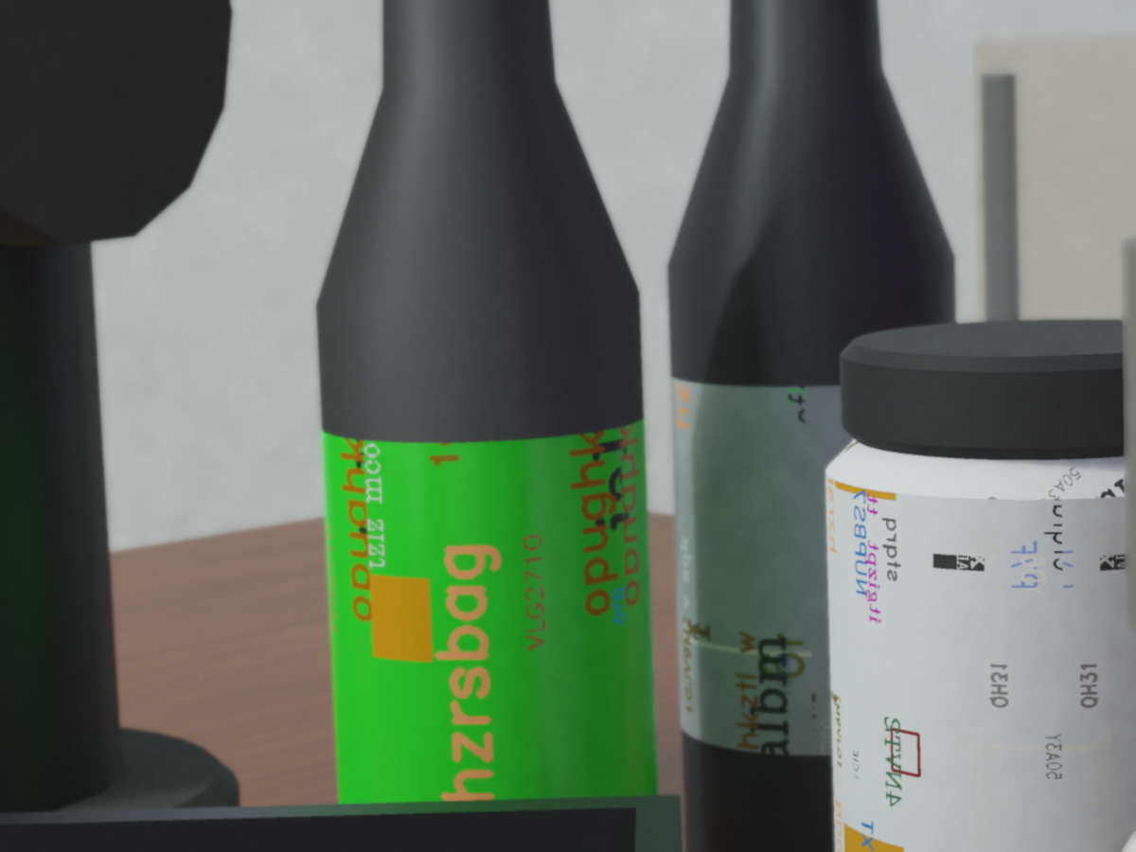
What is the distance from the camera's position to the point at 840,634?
0.420 m

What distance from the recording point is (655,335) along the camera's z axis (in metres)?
2.733

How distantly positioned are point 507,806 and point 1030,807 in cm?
8.2

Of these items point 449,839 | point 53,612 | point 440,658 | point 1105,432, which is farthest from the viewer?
point 53,612

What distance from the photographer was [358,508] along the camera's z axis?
494 millimetres

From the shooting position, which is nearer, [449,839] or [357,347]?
[449,839]

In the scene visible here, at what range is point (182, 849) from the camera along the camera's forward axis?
42.8 centimetres

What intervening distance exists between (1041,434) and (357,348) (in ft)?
0.469

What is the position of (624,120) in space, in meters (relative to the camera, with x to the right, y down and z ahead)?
(0.055, -0.301, 2.715)

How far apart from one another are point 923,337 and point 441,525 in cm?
10.2

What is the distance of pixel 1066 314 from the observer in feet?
7.296

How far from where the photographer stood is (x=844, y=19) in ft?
1.820

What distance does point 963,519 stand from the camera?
1.299 feet

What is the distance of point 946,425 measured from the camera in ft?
1.307

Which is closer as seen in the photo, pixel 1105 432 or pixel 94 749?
pixel 1105 432

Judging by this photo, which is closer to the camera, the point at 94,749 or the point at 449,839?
the point at 449,839

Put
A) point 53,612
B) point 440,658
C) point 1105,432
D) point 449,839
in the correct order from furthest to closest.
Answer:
point 53,612 → point 440,658 → point 449,839 → point 1105,432

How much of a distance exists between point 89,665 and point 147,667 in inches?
11.76

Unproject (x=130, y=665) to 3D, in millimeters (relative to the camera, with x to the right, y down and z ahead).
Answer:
(-137, 75, 864)

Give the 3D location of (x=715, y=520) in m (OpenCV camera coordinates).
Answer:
(0.030, 0.019, 0.561)

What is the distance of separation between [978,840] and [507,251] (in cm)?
14.1

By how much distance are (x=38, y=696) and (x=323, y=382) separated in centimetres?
10.0

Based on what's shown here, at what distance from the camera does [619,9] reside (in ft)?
8.863
